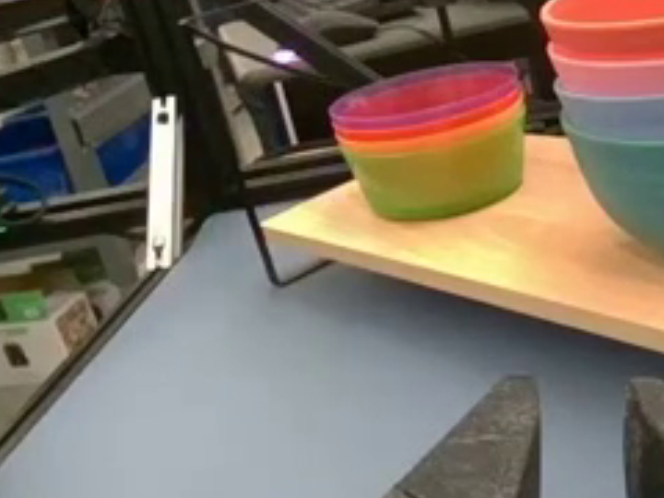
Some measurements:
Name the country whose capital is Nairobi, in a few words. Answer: Kenya, in East Africa
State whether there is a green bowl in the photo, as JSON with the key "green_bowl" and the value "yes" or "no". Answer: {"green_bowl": "yes"}
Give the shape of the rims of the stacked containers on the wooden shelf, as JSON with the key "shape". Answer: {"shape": "round"}
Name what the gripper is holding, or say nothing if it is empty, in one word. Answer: Nothing
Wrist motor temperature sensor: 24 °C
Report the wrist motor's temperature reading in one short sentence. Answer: The wrist motor temperature is 24 °C.
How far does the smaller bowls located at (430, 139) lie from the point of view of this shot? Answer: About 20.2 in
